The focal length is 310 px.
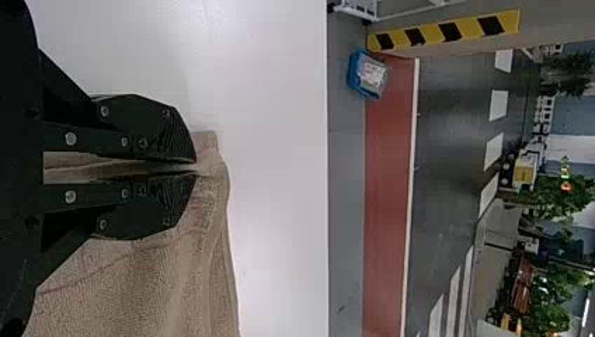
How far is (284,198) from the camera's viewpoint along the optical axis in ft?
1.081

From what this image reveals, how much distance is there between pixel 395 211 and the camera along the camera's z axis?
104.74 inches

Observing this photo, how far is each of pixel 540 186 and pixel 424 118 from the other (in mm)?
6708

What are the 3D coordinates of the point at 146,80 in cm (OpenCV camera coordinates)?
(-10.6, -6.0, 21.1)

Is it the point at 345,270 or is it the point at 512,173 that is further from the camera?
the point at 512,173

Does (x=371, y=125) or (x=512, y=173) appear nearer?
(x=371, y=125)

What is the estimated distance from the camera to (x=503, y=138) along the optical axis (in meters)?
7.033

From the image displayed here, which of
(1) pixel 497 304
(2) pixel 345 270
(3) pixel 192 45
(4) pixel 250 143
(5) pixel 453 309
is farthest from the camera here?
(1) pixel 497 304

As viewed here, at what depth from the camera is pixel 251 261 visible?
0.306 metres

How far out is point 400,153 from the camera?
259.7 centimetres

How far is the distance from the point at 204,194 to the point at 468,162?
5.182 metres

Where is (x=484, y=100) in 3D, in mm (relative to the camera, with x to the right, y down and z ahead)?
(3142, -1121, 5062)

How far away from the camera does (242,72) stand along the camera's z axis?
0.268 m

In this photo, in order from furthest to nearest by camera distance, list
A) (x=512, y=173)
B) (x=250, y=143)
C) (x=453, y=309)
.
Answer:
(x=512, y=173), (x=453, y=309), (x=250, y=143)

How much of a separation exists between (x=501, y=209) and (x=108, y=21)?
8998 millimetres

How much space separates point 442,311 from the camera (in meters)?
4.526

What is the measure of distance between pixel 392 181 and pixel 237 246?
2.393 metres

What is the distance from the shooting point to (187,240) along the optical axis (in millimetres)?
241

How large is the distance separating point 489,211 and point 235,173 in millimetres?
7490

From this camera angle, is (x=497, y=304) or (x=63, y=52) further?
(x=497, y=304)

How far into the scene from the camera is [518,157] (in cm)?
721.5

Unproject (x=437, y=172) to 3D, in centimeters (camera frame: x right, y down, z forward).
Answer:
(159.7, 5.5, 346.9)

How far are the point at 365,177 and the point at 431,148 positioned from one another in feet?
4.741
